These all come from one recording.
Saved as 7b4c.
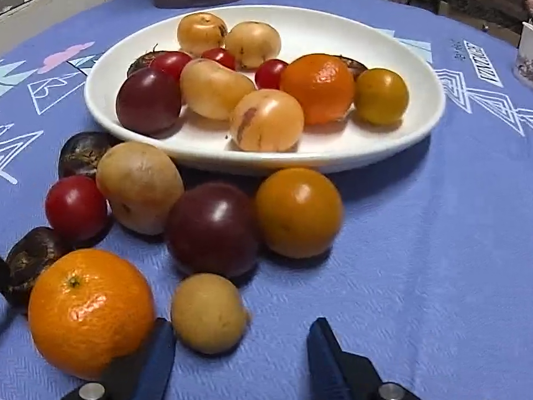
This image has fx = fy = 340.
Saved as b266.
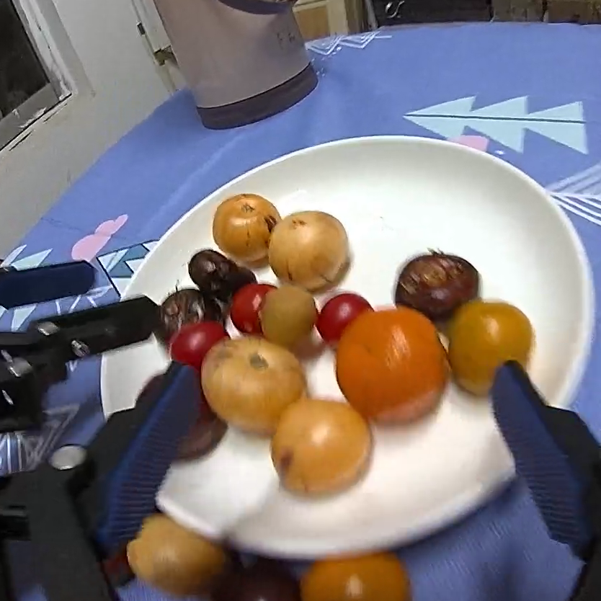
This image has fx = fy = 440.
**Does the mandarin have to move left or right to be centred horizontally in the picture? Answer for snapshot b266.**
Left.

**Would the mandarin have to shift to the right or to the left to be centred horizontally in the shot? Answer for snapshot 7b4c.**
Right.

